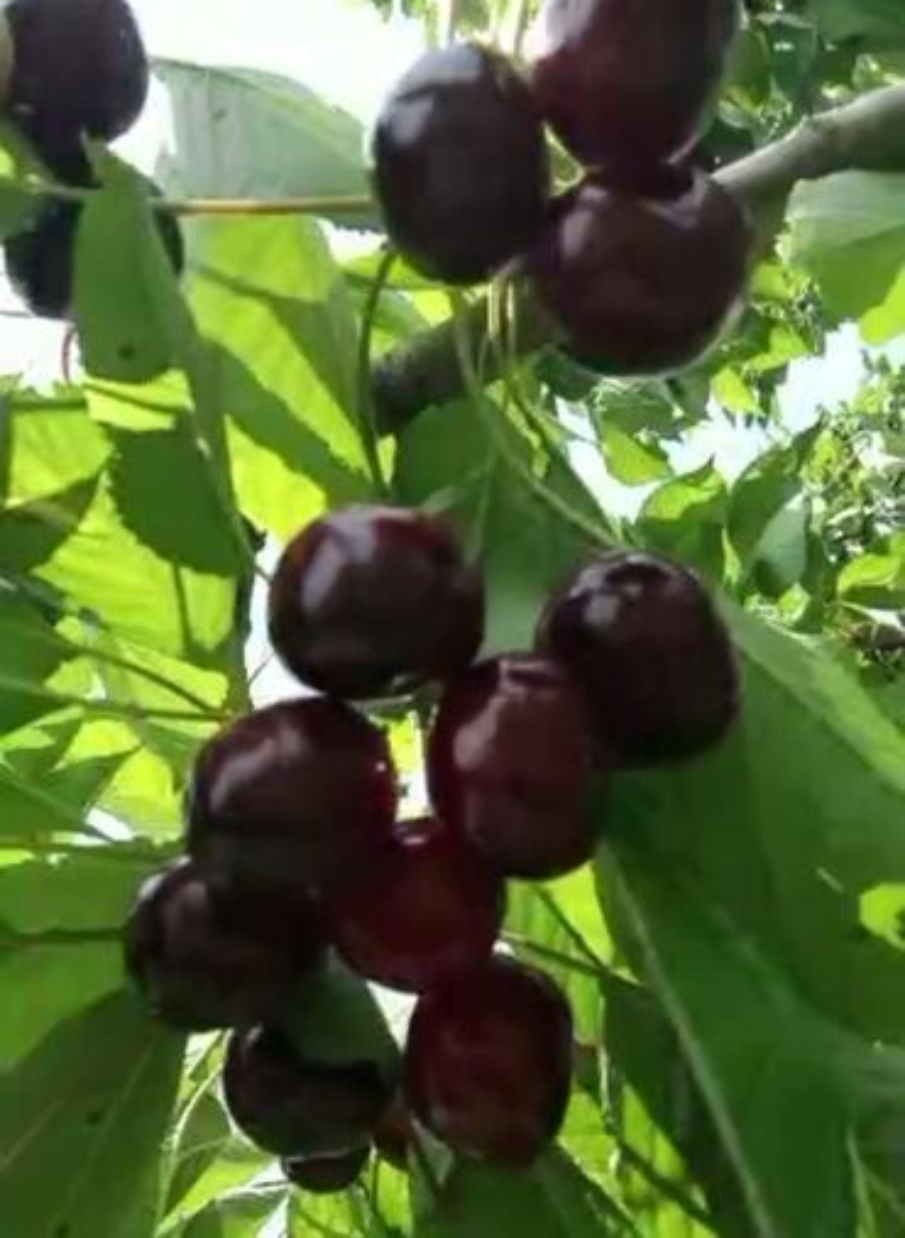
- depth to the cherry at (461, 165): 0.48 metres
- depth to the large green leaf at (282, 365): 0.52 metres
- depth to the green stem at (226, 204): 0.51 metres
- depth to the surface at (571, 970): 0.52 metres
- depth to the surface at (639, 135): 0.49 metres
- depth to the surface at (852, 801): 0.48 metres
